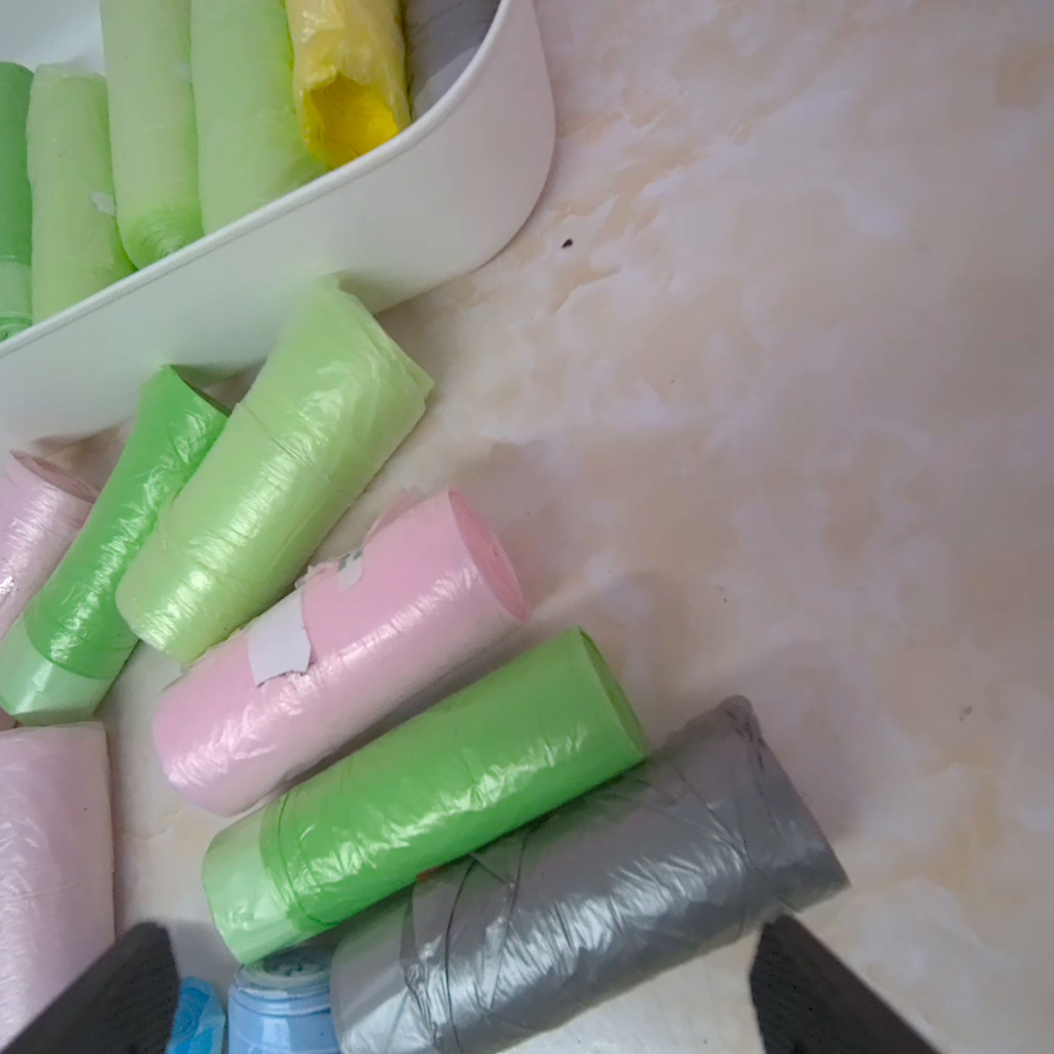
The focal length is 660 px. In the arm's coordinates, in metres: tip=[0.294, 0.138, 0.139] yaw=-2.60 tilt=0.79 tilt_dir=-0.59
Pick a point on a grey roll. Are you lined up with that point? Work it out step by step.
Grey roll: at (590, 890)
Spot straight below the gripper: (585, 866)
Error right in the image: about 0.001 m
Error up in the image: about -0.005 m
Image right, in the arm's axes = (cos(yaw), sin(yaw)) = (cos(-2.60), sin(-2.60)) = (-0.857, -0.516)
Image up, in the arm's axes = (-sin(yaw), cos(yaw)) = (0.516, -0.857)
Move = error right * image right + error up * image up = 0.001 * (-0.857, -0.516) + (-0.005) * (0.516, -0.857) = (-0.003, 0.004) m
New position = tip + move = (0.294, 0.138) + (-0.003, 0.004) = (0.291, 0.142) m
Distance to move = sqrt((-0.003)^2 + 0.004^2) = 0.005 m
Lined up (within 0.02 m)? 0.005 < 0.02, so yes
